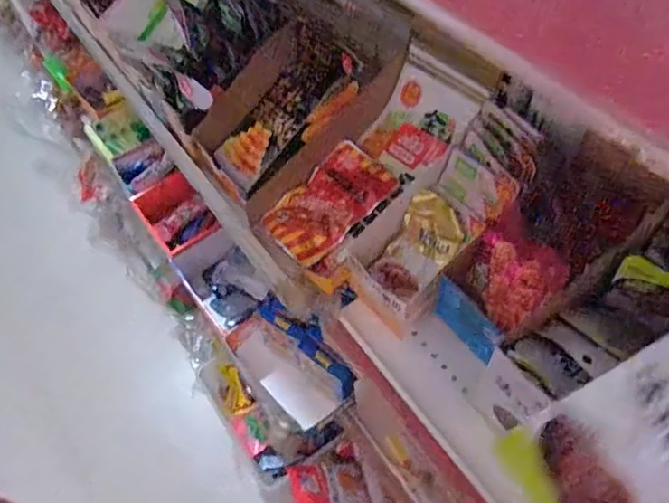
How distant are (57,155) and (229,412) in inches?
40.77

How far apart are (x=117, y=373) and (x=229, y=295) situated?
1.025 meters

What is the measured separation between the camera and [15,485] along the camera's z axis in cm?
164.9

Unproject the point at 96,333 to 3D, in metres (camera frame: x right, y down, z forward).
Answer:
(-0.755, 0.259, 1.706)

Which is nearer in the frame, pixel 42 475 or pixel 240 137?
pixel 240 137

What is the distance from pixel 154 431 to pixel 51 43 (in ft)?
3.840

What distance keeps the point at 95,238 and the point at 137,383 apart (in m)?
0.474

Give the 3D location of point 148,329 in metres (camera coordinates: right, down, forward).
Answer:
(-0.597, 0.251, 1.729)

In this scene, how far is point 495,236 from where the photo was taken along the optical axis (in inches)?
18.45

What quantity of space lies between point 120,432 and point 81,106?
1.048 metres

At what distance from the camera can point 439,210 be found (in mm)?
533

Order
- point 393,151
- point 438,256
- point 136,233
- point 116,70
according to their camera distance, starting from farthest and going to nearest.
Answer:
point 136,233 → point 116,70 → point 393,151 → point 438,256

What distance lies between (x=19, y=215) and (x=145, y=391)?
678 millimetres

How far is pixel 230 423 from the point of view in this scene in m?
1.051

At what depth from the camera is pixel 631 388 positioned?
0.267 m

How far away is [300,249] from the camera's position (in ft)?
1.859

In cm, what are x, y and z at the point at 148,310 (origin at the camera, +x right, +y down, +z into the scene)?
(-59.3, 18.9, 171.8)

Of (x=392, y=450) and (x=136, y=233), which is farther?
(x=136, y=233)

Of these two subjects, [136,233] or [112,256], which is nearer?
[136,233]

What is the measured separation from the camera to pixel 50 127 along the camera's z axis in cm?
157.7

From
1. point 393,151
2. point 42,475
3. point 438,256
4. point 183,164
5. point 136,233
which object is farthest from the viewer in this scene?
point 42,475

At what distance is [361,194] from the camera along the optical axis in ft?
1.894

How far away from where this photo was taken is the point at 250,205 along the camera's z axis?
606 millimetres
